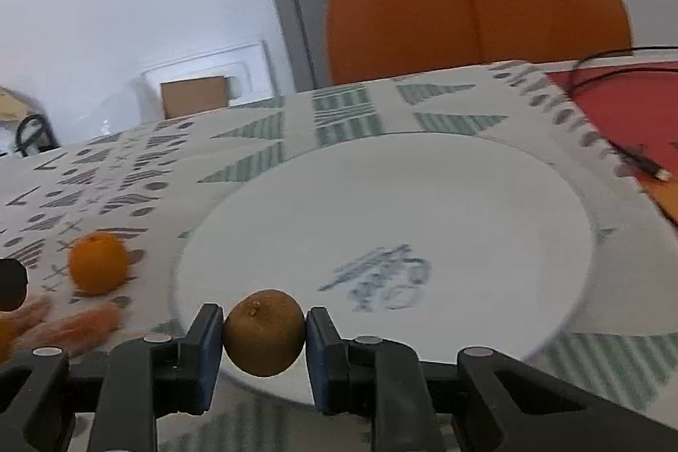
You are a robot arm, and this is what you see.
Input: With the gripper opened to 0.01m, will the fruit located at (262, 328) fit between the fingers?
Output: No.
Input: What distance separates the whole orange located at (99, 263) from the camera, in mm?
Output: Somewhere near 312mm.
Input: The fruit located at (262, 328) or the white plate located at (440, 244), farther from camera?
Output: The farther one is the white plate.
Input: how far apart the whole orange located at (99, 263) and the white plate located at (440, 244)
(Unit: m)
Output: About 0.207m, straight-line.
